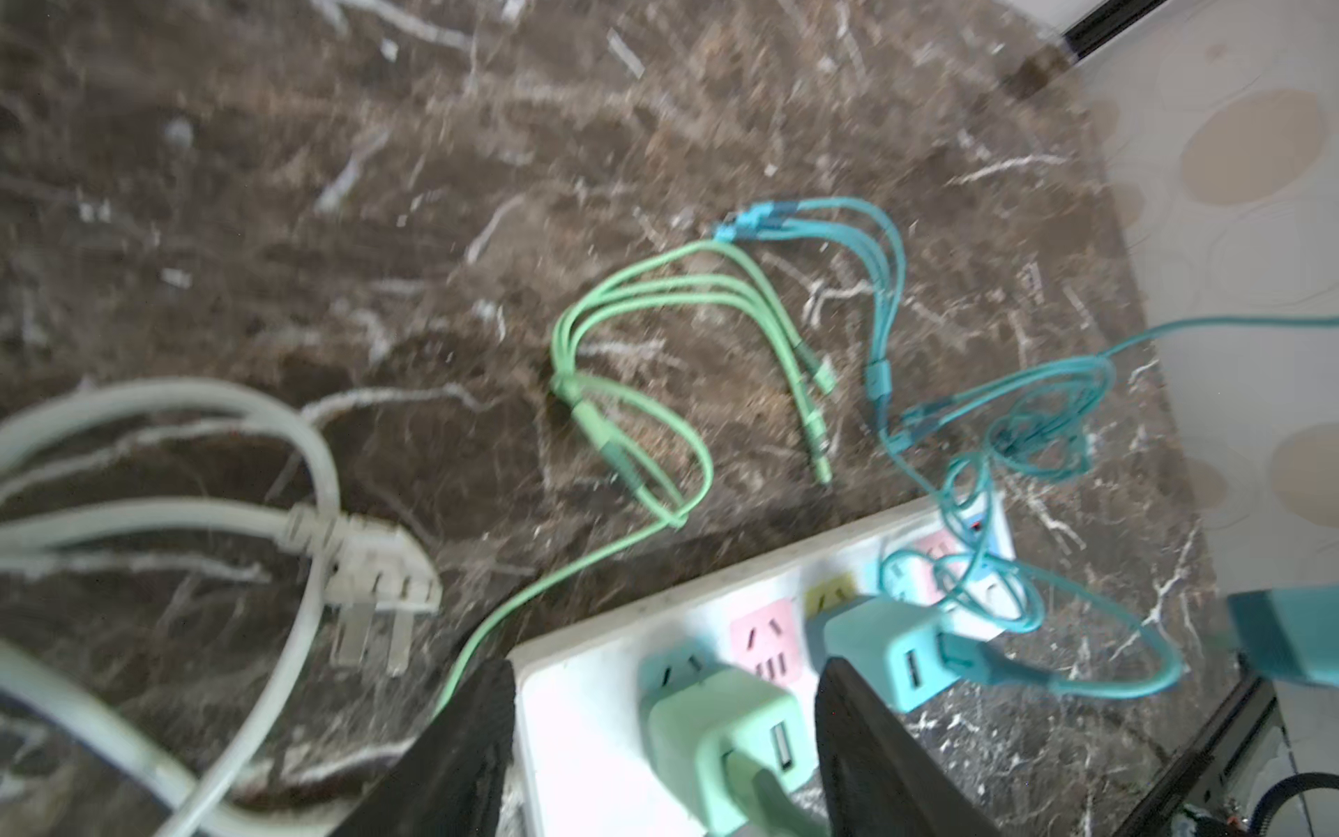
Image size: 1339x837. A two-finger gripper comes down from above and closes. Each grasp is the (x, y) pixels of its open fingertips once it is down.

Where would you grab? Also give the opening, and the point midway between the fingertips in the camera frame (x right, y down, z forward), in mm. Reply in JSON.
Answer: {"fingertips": [[771, 184], [787, 266]], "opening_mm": 50, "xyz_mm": [70, -109, 284]}

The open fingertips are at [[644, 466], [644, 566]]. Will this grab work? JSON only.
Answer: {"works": true}

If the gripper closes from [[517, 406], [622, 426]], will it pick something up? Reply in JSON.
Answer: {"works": true}

